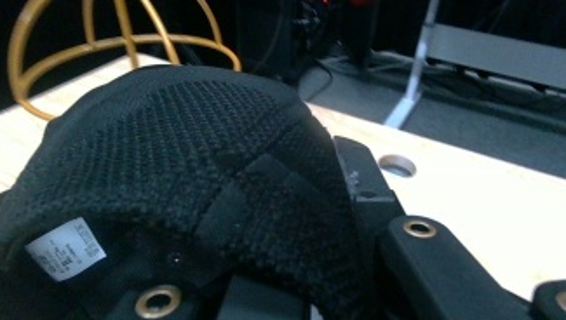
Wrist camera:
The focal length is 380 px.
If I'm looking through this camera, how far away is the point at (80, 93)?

In this image, the depth of the point at (80, 93) is roughly 62.7 cm.

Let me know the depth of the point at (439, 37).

The distance between the lens and the point at (439, 37) is 163.6 cm.

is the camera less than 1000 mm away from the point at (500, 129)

no

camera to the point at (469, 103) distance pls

The depth of the point at (469, 103) is 188.5 cm.

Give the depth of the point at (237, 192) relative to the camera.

In this image, the depth of the point at (237, 192) is roughly 6.5 cm.

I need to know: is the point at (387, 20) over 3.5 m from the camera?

no

